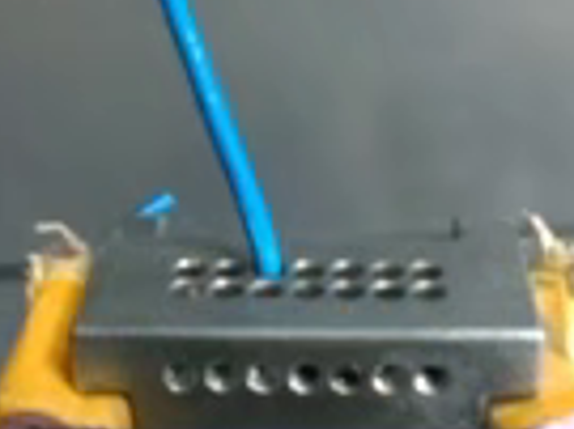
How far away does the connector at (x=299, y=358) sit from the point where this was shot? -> Approx. 4.5 in.
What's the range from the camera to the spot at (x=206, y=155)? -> Approx. 12.3 in.
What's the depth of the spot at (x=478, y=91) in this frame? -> Approx. 11.3 in.
